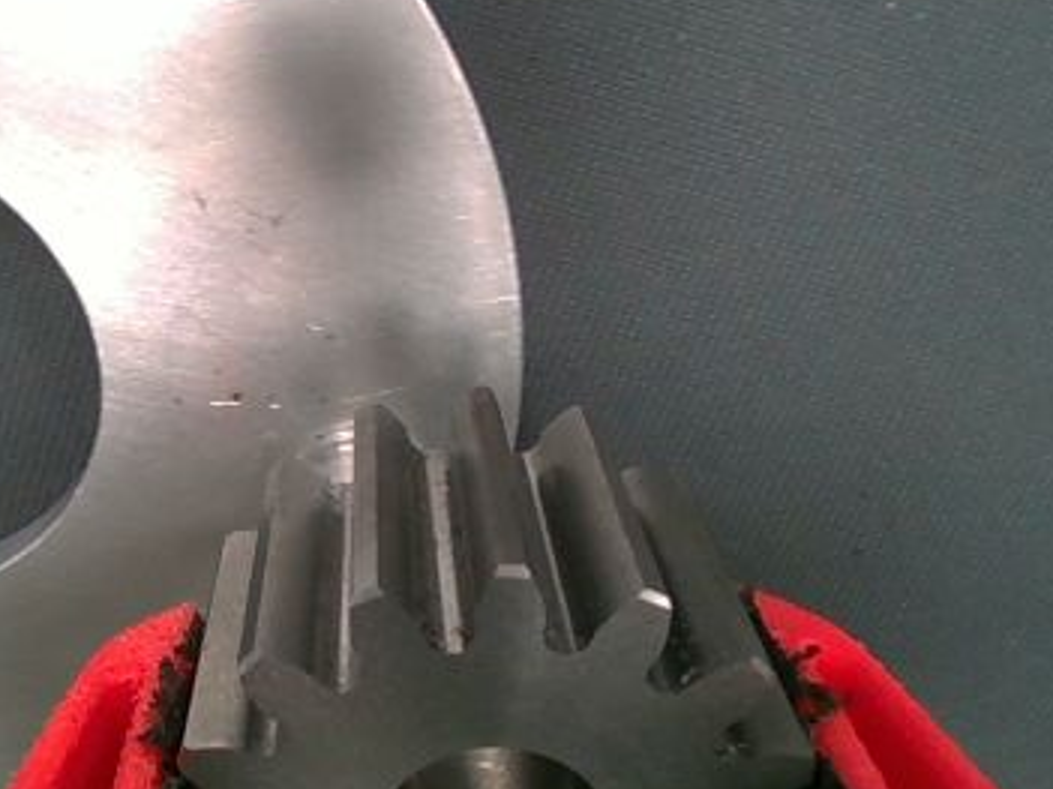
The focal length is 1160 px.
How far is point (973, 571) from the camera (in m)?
0.14
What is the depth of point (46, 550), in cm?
12.2
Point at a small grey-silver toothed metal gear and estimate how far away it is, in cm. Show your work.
Pixel: (490, 721)
Opposite edges: (202, 666), (799, 788)
Size in the image = sqrt((799 - 202)^2 + (788 - 666)^2) = 609 px
Physical size: about 4.1 cm
Distance = focal length * physical size / size in the image = 1160 * 4.1 / 609 = 7.8 cm
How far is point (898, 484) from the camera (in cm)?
13.1
